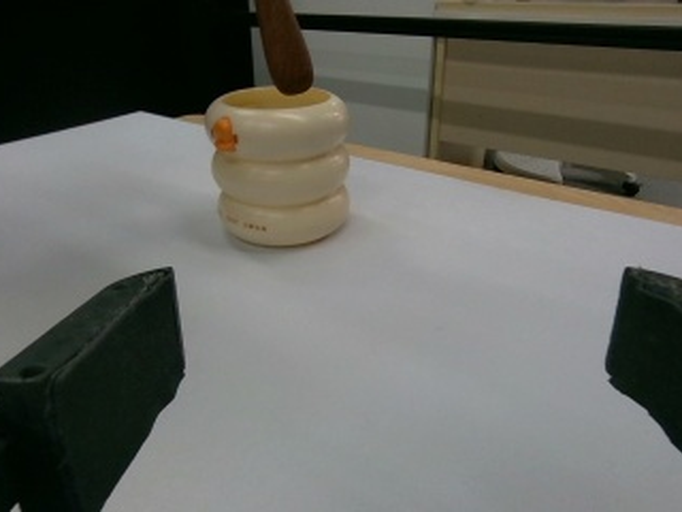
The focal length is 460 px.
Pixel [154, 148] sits 55.9 cm from the camera.
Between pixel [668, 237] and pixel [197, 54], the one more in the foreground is pixel [668, 237].
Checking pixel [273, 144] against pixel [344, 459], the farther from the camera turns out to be pixel [273, 144].
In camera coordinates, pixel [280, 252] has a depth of 33.8 cm.
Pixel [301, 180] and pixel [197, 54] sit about 132.1 cm from each other.
